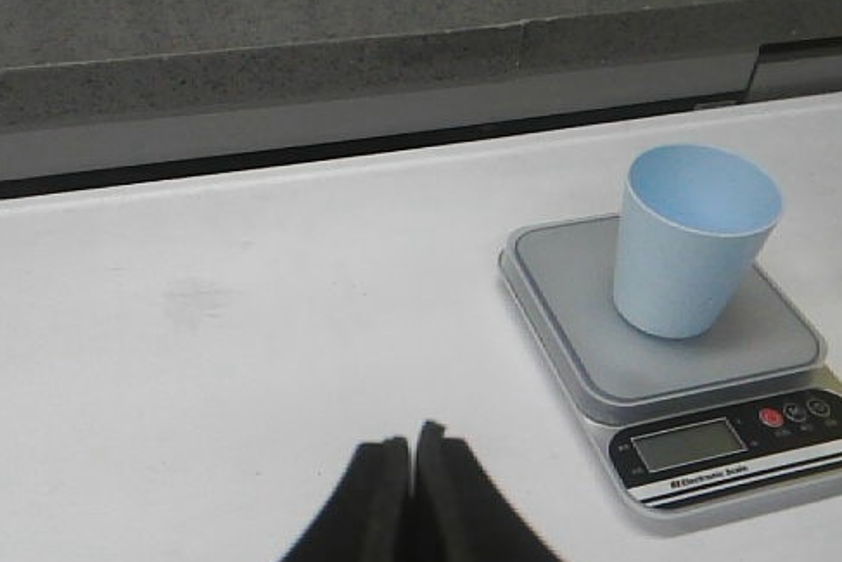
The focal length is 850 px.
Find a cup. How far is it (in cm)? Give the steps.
Position in the image: (702, 206)
Edge pixels: (629, 321), (728, 152)
Apparent size = √((728 − 629)² + (321 − 152)²) = 196 px
True size ≈ 10.0 cm
Distance = focal length × true size / apparent size = 850 × 10.0 / 196 = 43.4 cm
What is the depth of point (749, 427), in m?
0.436
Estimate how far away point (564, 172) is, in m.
0.635
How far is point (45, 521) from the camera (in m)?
0.407
